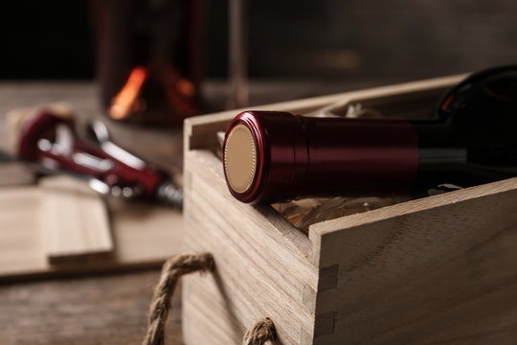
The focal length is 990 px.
### Range to the corkscrew?
(1) 273 mm (2) 513 mm
(2) 513 mm

### Give the depth of the burgundy foil capsule relative to the camera.
(1) 542 mm (2) 306 mm
(2) 306 mm

### I'd like to know which is nearer the camera: the spot at pixel (163, 58) or the spot at pixel (440, 221).
(1) the spot at pixel (440, 221) (2) the spot at pixel (163, 58)
(1) the spot at pixel (440, 221)

### the depth at the embossed gold seal?
(1) 313 mm (2) 152 mm
(1) 313 mm

### Distance of the burgundy foil capsule at (317, 155) relative to the corkscrew at (93, 159)?
(1) 852 mm (2) 231 mm (3) 444 mm
(2) 231 mm

